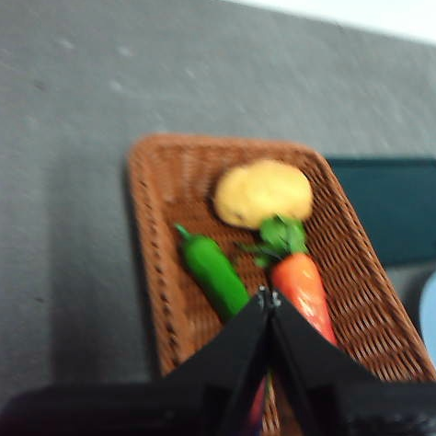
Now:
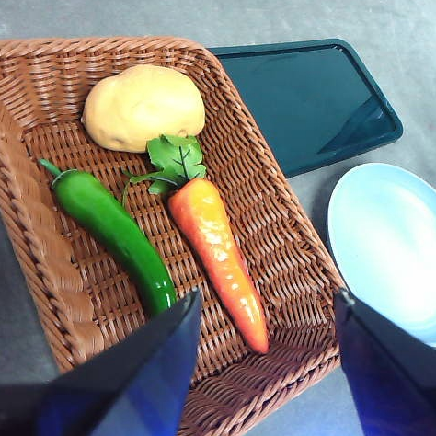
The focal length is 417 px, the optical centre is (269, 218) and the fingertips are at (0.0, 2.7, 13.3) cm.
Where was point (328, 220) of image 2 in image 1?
[421, 313]
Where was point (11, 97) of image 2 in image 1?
[164, 178]
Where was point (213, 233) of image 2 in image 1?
[309, 305]
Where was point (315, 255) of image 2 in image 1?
[407, 340]
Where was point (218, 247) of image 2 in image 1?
[312, 318]
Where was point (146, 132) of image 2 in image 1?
[262, 212]
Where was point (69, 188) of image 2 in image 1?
[194, 248]
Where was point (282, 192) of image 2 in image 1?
[377, 276]
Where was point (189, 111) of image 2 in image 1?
[299, 198]
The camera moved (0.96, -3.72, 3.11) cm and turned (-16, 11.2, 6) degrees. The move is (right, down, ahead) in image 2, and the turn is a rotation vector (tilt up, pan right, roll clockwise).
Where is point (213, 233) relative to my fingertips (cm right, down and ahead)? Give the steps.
In image 1: (309, 305)
Lens distortion: small
Without the rotation = (309, 305) rotated by (16, -11.2, -6) degrees = (230, 187)
Disparity in y = 187 − 233 = -46 px
Pixels from centre = 187 − 218 = -31 px
Depth = (focal length × move down − pixels from centre × move ahead) / disparity = (417 × (-3.72) − (-31) × 3.11) / (-46) = (-1551.24 − (-96.41)) / (-46) = -1454.83 / (-46) = 31.6 cm
Right of the camera = (x − centre x) × depth / focal length = (213 − 269) × 31.6 / 417 = -4.2 cm
Down from the camera = (y − centre y) × depth / focal length = (233 − 218) × 31.6 / 417 = 1.1 cm
From the fingertips = (right, down, depth) − fingertips = (-4.2, 1.1, 31.6) − (0.0, 2.7, 13.3) = (-4.2, -1.6, 18.3) cm
Between the fingers? no
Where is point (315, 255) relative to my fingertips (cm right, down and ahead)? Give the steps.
In image 1: (407, 340)
Lens distortion: small
Without the rotation = (407, 340) rotated by (16, -11.2, -6) degrees = (323, 208)
Disparity in y = 208 − 255 = -47 px
Pixels from centre = 208 − 218 = -10 px
Depth = (focal length × move down − pixels from centre × move ahead) / disparity = (417 × (-3.72) − (-10) × 3.11) / (-47) = (-1551.24 − (-31.1)) / (-47) = -1520.14 / (-47) = 32.3 cm
Right of the camera = (x − centre x) × depth / focal length = (315 − 269) × 32.3 / 417 = 3.6 cm
Down from the camera = (y − centre y) × depth / focal length = (255 − 218) × 32.3 / 417 = 2.9 cm
From the fingertips = (right, down, depth) − fingertips = (3.6, 2.9, 32.3) − (0.0, 2.7, 13.3) = (3.6, 0.2, 19.0) cm
Between the fingers? no
